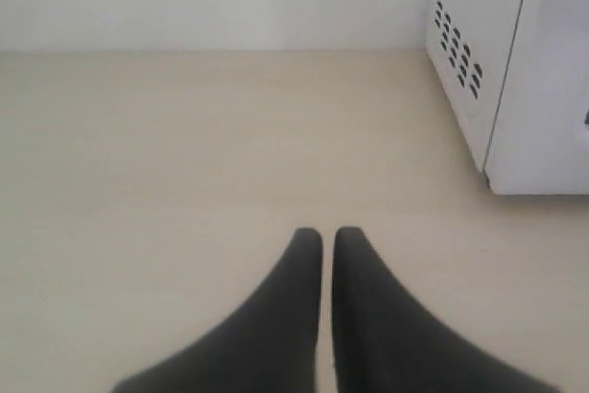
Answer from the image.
Q1. how much further does the gripper need to advance to be level with the microwave seen at 549,32
Tell me briefly.
A1. Still 23.1 cm.

Q2. Compute the lateral displacement of the microwave seen at 549,32 from the center of the fingertips. Tell me briefly.
A2. Close to 13.4 cm right.

Q3. Homework: in the wrist camera image, how far above or below the gripper axis is the microwave seen at 549,32? Tell me briefly.
A3. Just 2.3 cm up.

